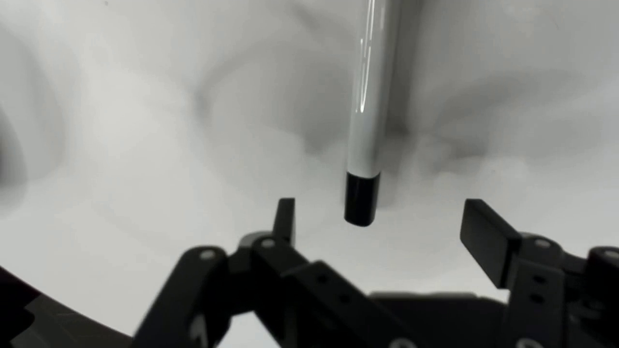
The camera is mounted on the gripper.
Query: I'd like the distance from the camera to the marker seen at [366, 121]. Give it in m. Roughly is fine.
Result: I'd estimate 0.18 meters.
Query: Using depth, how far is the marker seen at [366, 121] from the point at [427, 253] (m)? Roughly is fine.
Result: ~0.10 meters
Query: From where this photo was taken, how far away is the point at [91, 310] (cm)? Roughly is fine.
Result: I'd say 35 centimeters.
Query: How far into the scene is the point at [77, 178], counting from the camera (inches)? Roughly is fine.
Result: Roughly 10 inches.
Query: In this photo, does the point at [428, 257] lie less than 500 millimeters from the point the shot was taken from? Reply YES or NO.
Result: YES
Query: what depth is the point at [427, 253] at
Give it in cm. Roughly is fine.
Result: Looks like 23 centimeters.
